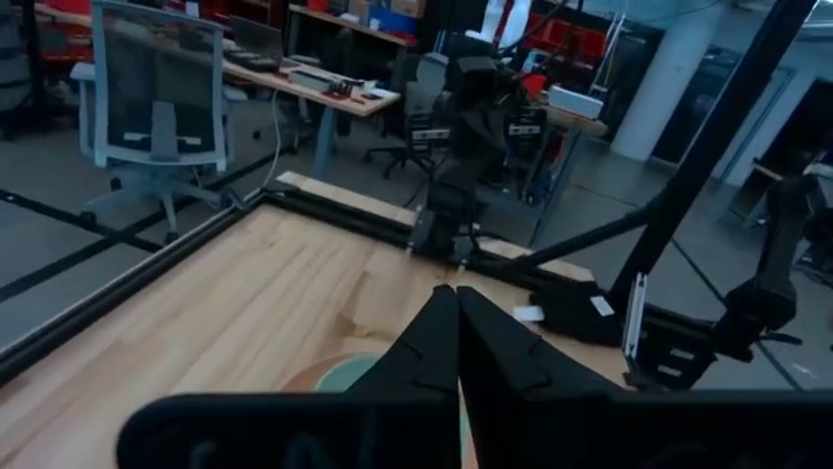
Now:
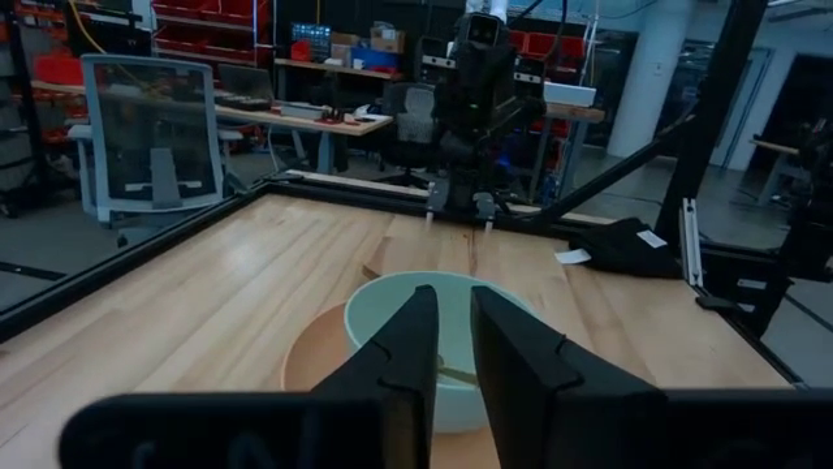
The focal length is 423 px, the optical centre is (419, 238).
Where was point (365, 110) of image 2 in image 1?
[373, 84]
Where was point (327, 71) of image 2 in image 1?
[342, 27]
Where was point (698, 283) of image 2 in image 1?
[632, 354]
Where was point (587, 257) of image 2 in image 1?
[541, 316]
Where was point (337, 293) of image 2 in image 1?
[312, 339]
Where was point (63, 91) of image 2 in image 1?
[66, 19]
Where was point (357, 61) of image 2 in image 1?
[374, 21]
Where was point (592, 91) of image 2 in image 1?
[600, 101]
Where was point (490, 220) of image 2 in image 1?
[462, 264]
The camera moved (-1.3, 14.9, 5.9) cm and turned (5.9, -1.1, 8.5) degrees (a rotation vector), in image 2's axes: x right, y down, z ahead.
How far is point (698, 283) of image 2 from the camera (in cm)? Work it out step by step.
In image 1: (632, 354)
Lens distortion: small
With the camera's turn undone = (632, 354) rotated by (-5.9, 1.1, -8.5) degrees = (668, 368)
Shift in y = 368 - 283 = 85 px
Pixels from centre = 368 - 238 = 130 px
Depth = (focal length × move down - pixels from centre × move ahead) / shift = (423 × 14.9 - 130 × 5.9) / 85 = (6302.7 - 767) / 85 = 5535.7 / 85 = 65.1 cm
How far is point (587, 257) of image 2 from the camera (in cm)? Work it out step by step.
In image 1: (541, 316)
Lens distortion: small
With the camera's turn undone = (541, 316) rotated by (-5.9, 1.1, -8.5) degrees = (566, 342)
Shift in y = 342 - 257 = 85 px
Pixels from centre = 342 - 238 = 104 px
Depth = (focal length × move down - pixels from centre × move ahead) / shift = (423 × 14.9 - 104 × 5.9) / 85 = (6302.7 - 613.6) / 85 = 5689.1 / 85 = 66.9 cm
